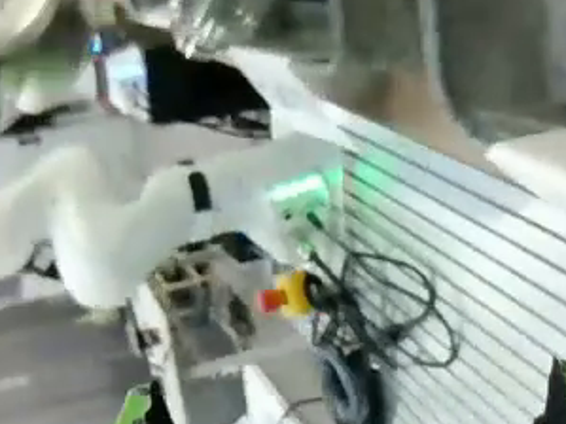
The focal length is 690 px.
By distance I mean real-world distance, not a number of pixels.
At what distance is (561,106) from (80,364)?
4.59m

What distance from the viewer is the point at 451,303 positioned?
773mm

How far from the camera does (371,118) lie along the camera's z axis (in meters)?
0.55

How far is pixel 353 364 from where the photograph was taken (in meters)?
0.99

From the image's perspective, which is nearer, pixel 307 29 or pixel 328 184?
pixel 307 29

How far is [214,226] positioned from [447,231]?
0.36 metres

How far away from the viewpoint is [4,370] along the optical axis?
4.46 metres

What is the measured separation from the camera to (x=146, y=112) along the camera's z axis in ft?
6.40

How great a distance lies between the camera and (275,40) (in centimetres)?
62.6

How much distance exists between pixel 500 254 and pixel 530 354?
0.11m

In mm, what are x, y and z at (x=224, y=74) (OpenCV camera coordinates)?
(-174, -399, 1984)

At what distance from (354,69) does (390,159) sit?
41.8cm

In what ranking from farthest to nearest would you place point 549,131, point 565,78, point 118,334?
point 118,334, point 565,78, point 549,131

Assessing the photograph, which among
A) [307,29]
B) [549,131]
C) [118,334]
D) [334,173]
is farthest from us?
[118,334]

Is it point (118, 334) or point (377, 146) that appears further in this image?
point (118, 334)

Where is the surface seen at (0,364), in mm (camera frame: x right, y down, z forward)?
(-1997, 1053, 4514)

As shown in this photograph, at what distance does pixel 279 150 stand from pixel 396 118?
0.48m

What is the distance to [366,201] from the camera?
2.962 ft

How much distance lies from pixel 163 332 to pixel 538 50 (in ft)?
6.90

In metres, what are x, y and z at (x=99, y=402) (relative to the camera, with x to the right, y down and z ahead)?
(-1.189, 1.207, 4.215)

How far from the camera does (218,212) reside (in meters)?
0.97

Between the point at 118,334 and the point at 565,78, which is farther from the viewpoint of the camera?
the point at 118,334

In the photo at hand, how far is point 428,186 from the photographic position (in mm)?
767
